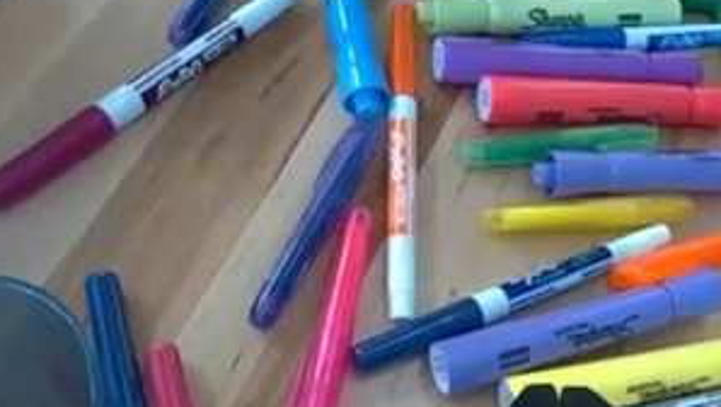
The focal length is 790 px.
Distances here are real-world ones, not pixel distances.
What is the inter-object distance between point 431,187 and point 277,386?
9.5 centimetres

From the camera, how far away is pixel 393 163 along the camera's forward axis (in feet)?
0.96

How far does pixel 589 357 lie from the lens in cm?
27.1

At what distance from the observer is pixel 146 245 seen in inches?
10.76

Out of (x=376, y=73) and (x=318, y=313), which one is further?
(x=376, y=73)

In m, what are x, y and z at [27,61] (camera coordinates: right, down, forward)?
(-0.113, -0.048, 0.301)

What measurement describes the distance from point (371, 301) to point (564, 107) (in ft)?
0.37

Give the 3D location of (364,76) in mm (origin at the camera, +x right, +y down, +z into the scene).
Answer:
(3, -46, 301)

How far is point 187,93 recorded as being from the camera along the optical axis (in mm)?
305

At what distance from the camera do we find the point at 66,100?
0.30 metres

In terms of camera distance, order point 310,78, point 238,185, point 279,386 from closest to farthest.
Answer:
point 279,386 < point 238,185 < point 310,78

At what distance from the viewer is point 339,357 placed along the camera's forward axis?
25.6 cm

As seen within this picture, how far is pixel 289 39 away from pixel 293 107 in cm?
3.2

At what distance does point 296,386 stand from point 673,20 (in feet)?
0.76

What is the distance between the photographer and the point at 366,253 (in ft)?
0.91

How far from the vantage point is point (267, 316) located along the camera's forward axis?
261 mm

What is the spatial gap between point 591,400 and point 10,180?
0.23 meters

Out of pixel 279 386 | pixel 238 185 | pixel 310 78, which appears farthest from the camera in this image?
pixel 310 78

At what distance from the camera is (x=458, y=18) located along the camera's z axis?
12.77 inches

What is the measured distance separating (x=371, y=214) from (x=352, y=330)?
47 mm

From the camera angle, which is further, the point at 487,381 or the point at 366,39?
the point at 366,39

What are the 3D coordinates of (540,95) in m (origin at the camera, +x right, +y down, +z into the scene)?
(0.072, -0.043, 0.309)

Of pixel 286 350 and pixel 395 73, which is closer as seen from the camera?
pixel 286 350
